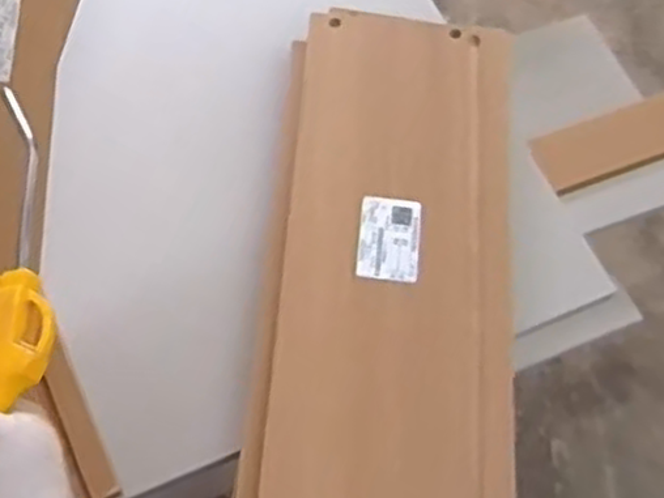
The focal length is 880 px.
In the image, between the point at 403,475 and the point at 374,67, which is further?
the point at 374,67

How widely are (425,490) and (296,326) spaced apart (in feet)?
0.415

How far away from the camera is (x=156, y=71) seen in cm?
73.6

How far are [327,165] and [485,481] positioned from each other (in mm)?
232

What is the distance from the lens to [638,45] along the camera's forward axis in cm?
112.8

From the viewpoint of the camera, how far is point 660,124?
720 mm

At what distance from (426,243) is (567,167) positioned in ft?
0.557

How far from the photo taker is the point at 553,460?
91.7 centimetres

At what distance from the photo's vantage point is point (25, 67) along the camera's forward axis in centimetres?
52.8

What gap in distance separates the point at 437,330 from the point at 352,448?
0.095m

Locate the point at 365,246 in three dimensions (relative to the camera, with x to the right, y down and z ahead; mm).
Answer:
(22, -2, 589)

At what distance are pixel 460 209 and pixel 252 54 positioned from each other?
10.29 inches

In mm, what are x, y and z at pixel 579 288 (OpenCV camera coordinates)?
(178, 28, 646)

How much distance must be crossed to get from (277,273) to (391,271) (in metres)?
0.075

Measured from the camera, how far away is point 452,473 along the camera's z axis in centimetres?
52.7

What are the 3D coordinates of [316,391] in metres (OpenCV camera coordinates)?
(-0.010, 0.088, 0.544)

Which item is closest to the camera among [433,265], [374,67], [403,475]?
[403,475]

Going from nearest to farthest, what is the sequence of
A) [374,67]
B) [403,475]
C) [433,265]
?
[403,475]
[433,265]
[374,67]

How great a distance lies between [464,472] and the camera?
1.732 ft

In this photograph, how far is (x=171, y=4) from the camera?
0.755 m

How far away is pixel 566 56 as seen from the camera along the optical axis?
2.929ft

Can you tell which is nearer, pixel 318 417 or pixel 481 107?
pixel 318 417

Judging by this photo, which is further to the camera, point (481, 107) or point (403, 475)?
point (481, 107)
